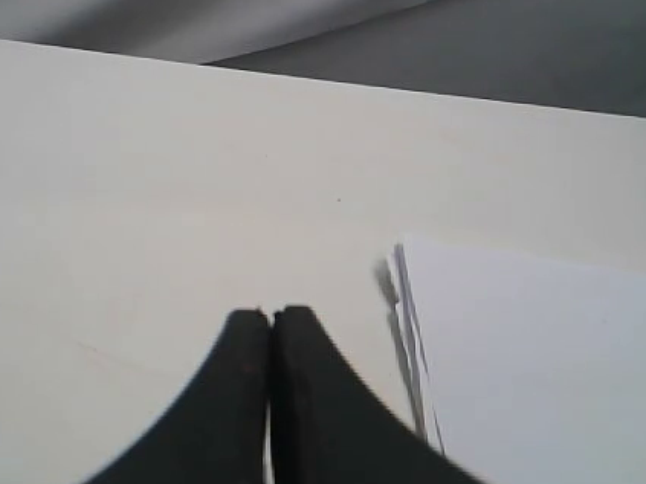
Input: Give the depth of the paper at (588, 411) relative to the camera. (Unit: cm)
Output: 38.7 cm
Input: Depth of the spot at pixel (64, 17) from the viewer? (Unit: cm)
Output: 85.8 cm
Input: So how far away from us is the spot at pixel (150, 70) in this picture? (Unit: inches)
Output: 24.4 in
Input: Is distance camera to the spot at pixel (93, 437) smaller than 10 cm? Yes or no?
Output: No
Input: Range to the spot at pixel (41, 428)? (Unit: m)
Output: 0.318 m
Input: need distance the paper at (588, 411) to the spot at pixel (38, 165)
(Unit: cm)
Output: 35.1 cm
